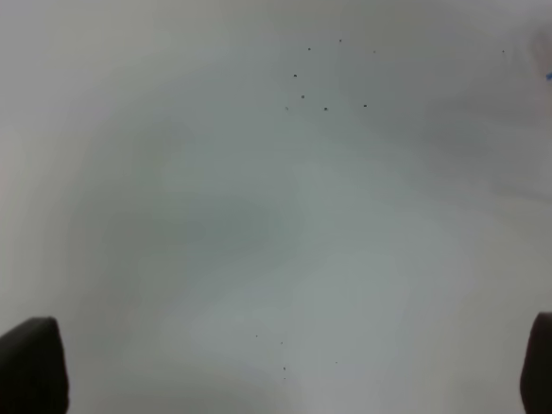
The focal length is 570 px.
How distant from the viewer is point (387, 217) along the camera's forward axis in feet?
1.410

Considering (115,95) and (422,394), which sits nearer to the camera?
(422,394)

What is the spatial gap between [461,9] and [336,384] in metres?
0.371

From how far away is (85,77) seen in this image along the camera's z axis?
49.0 centimetres

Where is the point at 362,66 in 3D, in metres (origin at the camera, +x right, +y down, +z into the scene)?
(0.075, -0.122, 0.503)

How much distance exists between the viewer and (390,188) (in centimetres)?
44.5

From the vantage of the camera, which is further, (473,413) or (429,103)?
(429,103)

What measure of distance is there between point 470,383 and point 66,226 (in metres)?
0.298

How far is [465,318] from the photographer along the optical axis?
0.380 metres

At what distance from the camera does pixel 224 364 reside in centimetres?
36.7

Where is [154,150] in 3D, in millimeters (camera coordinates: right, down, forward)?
(-96, -45, 458)

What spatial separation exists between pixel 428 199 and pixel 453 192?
0.021 metres

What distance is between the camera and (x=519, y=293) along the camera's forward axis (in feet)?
1.280

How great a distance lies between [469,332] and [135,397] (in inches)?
8.51

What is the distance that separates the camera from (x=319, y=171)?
1.482 feet

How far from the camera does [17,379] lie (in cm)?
10.3

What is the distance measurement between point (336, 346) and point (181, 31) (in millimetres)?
314

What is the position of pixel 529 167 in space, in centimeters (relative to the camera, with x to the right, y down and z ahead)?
(20.0, -3.1, 45.4)

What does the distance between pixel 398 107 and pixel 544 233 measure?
0.503 ft

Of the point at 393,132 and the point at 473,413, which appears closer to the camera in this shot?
the point at 473,413

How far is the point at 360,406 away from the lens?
1.138ft
